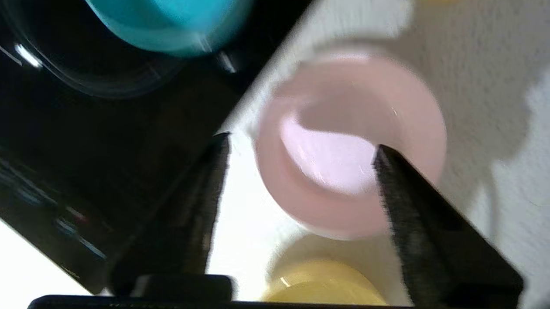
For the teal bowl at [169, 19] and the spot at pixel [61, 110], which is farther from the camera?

the spot at pixel [61, 110]

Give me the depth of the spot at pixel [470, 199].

~0.202 m

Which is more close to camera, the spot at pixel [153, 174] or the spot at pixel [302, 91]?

the spot at pixel [302, 91]

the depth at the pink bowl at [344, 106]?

~0.209 m

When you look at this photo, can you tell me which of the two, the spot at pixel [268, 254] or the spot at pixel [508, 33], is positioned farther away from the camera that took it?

the spot at pixel [268, 254]

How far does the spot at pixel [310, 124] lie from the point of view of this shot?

~0.215 m

